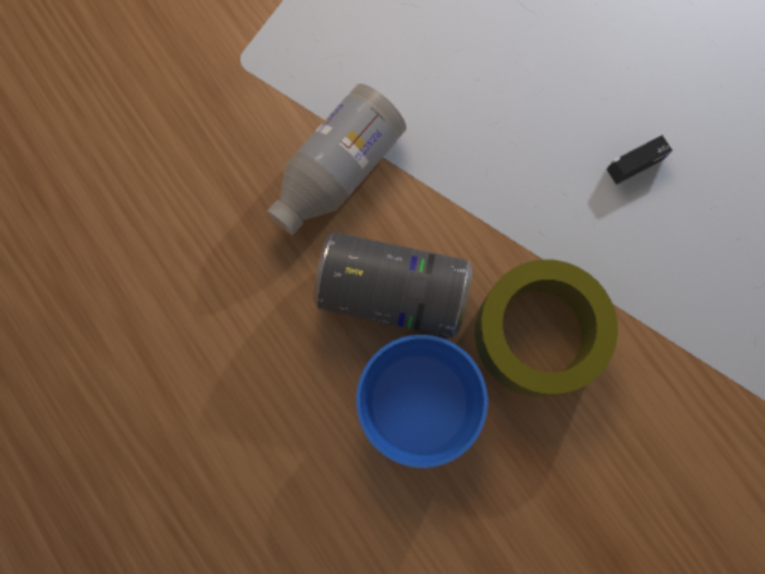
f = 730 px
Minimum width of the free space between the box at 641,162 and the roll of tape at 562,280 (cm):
10.1
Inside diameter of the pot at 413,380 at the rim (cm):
9.7
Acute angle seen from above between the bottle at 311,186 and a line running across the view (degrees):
51
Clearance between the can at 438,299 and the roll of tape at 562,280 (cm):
1.5
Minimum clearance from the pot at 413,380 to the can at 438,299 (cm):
0.6
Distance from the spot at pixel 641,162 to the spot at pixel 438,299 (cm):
22.8
